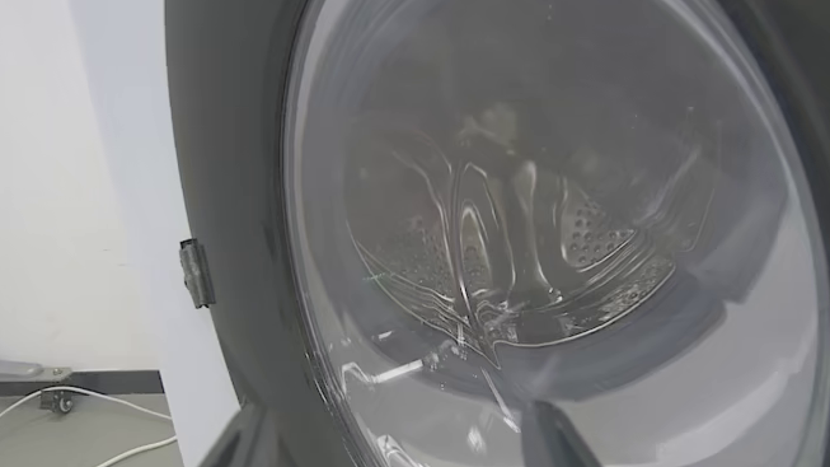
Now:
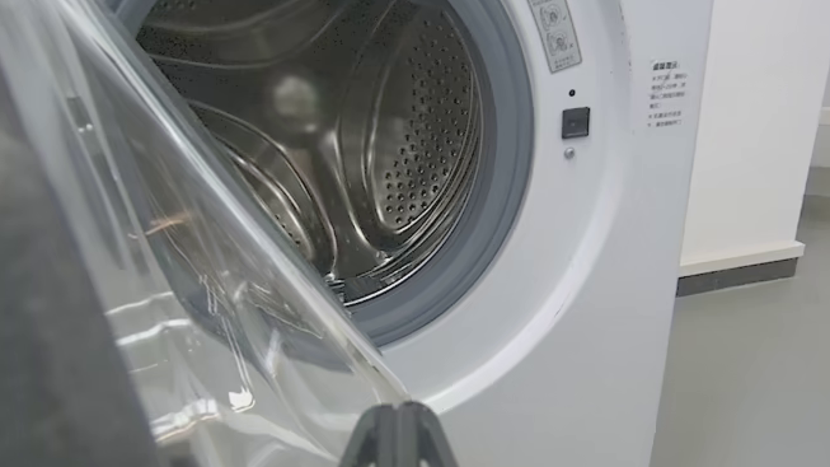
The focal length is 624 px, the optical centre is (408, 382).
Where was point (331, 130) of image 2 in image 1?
[530, 162]
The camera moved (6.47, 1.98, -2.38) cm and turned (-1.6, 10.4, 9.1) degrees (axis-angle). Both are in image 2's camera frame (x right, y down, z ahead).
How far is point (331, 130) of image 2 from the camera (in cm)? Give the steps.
In image 1: (530, 162)
Lens distortion: small
Corrected for the turn = (530, 162) rotated by (1.6, -10.4, -9.1) degrees = (379, 138)
Shift in x = 379 - 331 = 48 px
Pixels from centre = 379 - 408 = -29 px
Depth = (focal length * move right - pixels from centre * move ahead) / shift = (624 * 6.47 - (-29) * (-2.38)) / 48 = (4037.28 - 69.02) / 48 = 3968.26 / 48 = 82.7 cm
